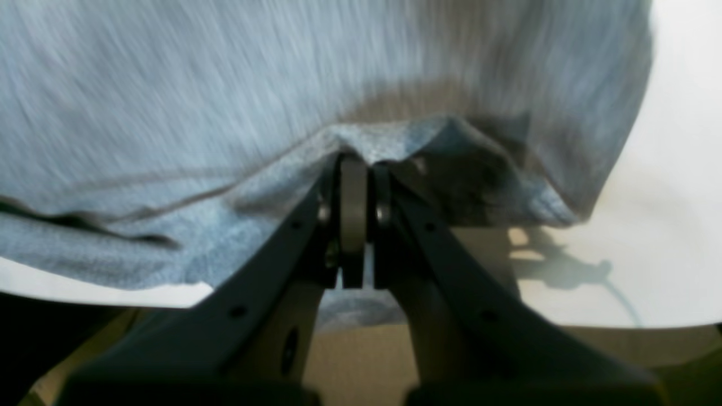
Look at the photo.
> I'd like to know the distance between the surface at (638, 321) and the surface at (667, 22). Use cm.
15.7
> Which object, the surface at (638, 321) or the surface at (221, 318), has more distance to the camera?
surface at (638, 321)
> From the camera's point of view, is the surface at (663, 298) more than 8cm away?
Yes.
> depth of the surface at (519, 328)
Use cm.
5.4
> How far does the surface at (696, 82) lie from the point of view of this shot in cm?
12.9
